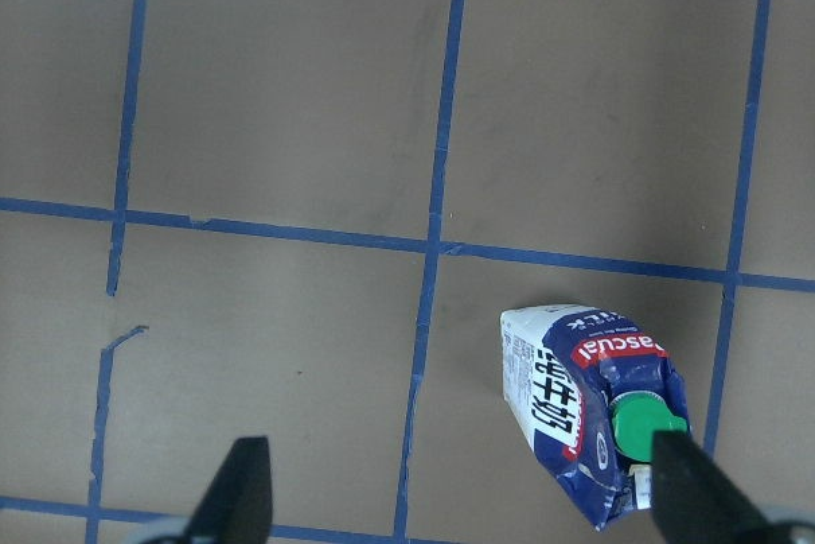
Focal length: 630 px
TCP lateral offset to the milk at (576,403) (inches; positive means right): 3
remaining stroke from the gripper tips to the milk at (576,403) (inches): 7
